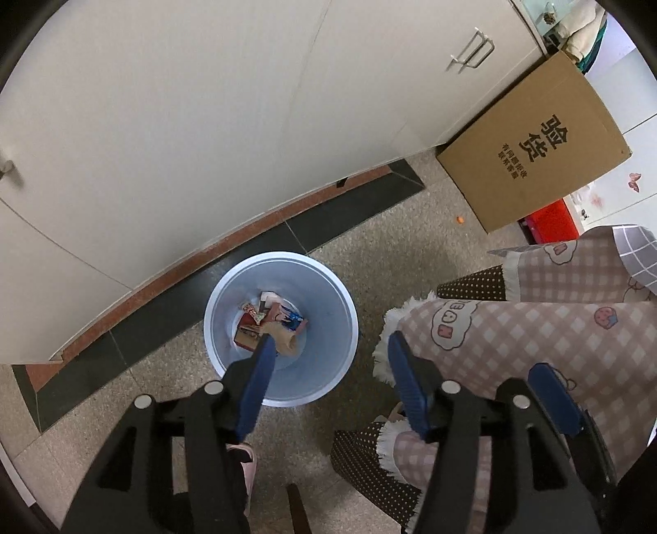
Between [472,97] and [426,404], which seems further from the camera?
[472,97]

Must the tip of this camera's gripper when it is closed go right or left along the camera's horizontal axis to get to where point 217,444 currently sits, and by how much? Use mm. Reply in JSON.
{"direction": "left", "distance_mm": 31}

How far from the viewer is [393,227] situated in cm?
82.7

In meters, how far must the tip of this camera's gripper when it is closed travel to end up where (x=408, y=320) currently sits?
0.25

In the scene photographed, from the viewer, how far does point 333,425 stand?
614mm

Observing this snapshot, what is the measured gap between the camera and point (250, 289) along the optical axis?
0.51 meters

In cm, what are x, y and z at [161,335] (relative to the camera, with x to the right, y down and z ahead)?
(-43.2, 15.5, 52.2)

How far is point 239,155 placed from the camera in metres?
0.34

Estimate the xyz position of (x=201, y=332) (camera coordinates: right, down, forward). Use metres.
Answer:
(-0.326, 0.145, 0.563)

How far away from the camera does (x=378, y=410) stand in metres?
0.67

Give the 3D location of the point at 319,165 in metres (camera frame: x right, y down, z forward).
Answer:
(-0.027, -0.251, 0.543)

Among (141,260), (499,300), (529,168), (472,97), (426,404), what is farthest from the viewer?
(529,168)

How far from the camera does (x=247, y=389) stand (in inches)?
3.16

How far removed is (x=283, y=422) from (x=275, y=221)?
0.55 metres

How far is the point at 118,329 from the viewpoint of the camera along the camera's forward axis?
47.8 centimetres

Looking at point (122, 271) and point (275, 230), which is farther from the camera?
point (275, 230)

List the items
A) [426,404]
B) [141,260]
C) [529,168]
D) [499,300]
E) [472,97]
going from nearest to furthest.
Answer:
[426,404] → [499,300] → [141,260] → [472,97] → [529,168]

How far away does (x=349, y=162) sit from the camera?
62.5 centimetres

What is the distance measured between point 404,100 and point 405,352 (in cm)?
54.2

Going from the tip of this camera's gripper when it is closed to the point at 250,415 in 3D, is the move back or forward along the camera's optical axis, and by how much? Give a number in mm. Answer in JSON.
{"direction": "back", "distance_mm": 55}

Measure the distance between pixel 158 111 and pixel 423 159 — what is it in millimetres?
1061

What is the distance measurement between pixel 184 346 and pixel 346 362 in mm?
421

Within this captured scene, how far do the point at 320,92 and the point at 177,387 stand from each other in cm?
69.7

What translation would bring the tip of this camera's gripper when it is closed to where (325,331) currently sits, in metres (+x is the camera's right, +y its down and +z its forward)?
(-0.011, 0.083, 0.384)

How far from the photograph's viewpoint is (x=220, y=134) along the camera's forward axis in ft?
0.87

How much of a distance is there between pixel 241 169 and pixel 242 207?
138mm

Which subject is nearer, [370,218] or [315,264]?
[315,264]
